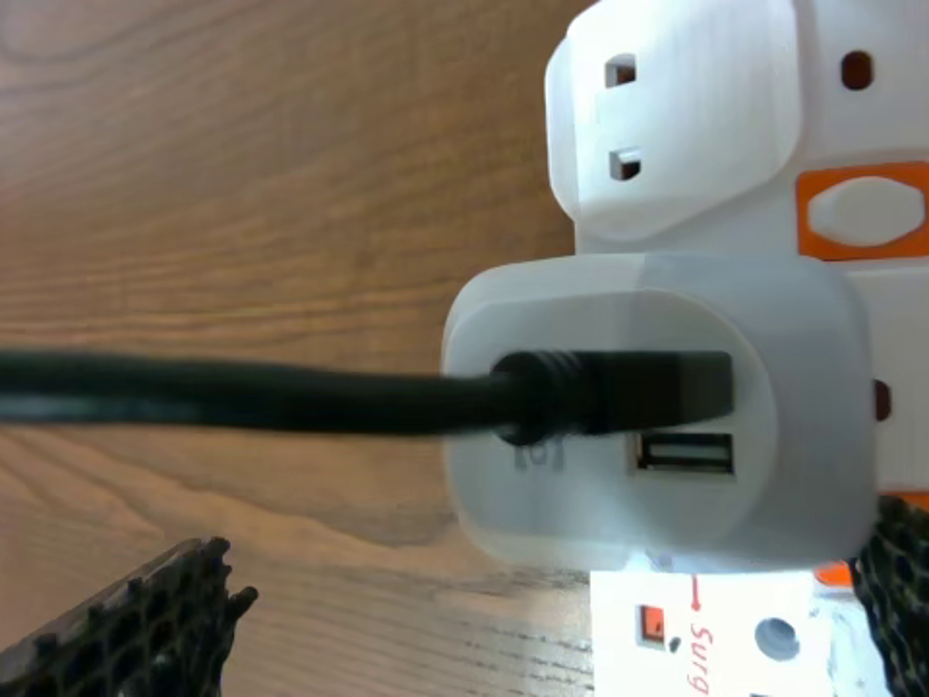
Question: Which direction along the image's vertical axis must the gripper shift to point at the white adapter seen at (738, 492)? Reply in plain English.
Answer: The answer is up.

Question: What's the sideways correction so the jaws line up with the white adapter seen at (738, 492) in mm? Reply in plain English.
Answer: Around 29 millimeters to the right.

